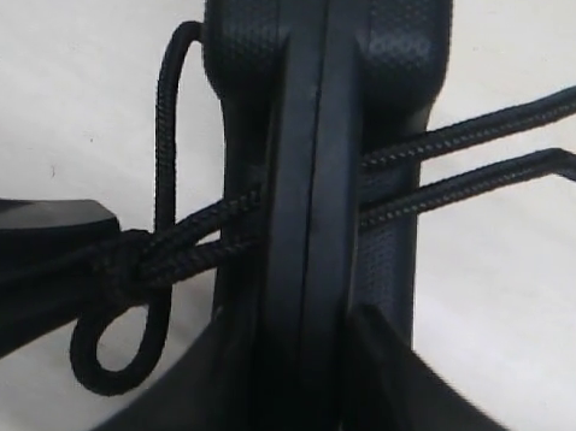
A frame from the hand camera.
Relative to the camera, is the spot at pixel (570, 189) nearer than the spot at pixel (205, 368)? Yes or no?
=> No
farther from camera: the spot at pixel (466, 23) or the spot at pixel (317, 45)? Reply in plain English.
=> Of the pair the spot at pixel (466, 23) and the spot at pixel (317, 45), the one farther out is the spot at pixel (466, 23).
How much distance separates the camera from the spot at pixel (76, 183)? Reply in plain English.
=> The spot at pixel (76, 183) has a depth from the camera of 13.3 inches.
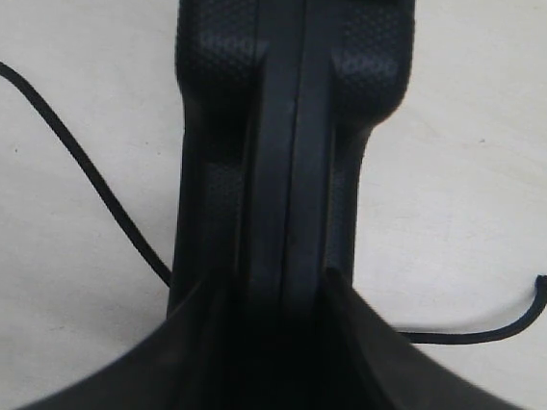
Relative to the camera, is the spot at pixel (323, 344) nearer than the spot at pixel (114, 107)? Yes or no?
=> Yes
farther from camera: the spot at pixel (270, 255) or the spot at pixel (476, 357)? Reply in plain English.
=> Of the pair the spot at pixel (270, 255) and the spot at pixel (476, 357), the one farther out is the spot at pixel (476, 357).
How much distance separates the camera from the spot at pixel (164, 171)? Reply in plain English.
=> The spot at pixel (164, 171) has a depth from the camera of 11.9 inches.
